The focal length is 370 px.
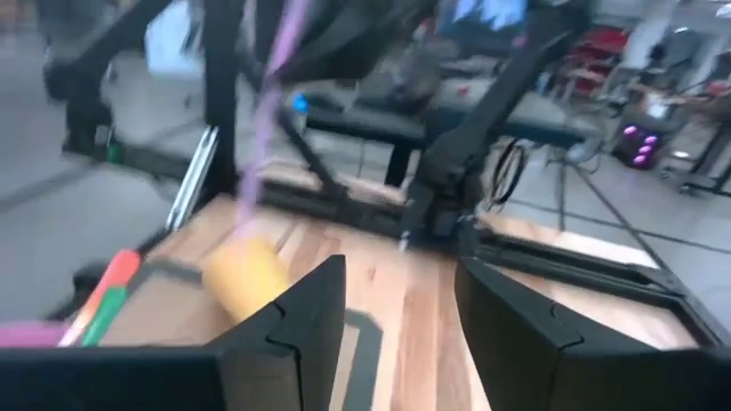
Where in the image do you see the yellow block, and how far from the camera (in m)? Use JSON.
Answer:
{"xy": [243, 275], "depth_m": 0.359}

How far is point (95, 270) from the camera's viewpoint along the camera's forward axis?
1.342 feet

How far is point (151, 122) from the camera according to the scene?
110.26 inches

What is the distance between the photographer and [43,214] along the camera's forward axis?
1659 millimetres

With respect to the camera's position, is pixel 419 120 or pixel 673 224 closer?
pixel 419 120

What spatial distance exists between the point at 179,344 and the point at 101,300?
0.351ft

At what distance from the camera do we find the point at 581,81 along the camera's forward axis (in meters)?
4.609

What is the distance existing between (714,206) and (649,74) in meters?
1.622

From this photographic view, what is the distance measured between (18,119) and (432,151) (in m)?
3.105

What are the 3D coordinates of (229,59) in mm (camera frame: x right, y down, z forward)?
(-188, -201, 503)

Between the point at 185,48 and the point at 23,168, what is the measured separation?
2.130m

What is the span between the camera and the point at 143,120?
2814 mm

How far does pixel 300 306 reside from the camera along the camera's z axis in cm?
7.2

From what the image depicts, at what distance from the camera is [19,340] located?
0.260 meters

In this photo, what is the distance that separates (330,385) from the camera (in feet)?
0.282

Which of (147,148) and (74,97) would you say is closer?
(74,97)

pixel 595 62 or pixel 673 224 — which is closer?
pixel 673 224

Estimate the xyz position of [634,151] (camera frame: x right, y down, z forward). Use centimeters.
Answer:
(309.2, -64.9, 424.6)
